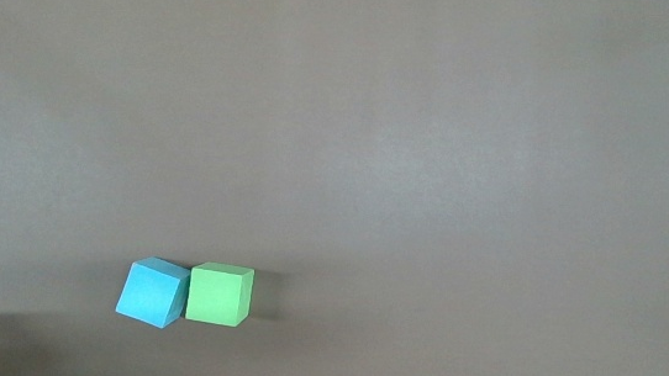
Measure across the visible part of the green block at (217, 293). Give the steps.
Real size ≈ 6.9 cm
Opposite edges: (190, 289), (249, 298)
Apparent size = √((249 - 190)² + (298 - 289)²) = 60 px
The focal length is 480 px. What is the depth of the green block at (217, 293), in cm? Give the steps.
Depth = focal length · real size / apparent size = 480 · 6.9 / 60 = 55.2 cm
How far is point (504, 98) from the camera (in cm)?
60.8
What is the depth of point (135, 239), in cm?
60.2
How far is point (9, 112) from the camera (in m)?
0.594
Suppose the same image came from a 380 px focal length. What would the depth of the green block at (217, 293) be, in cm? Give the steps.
Depth = focal length · real size / apparent size = 380 · 6.9 / 60 = 43.7 cm
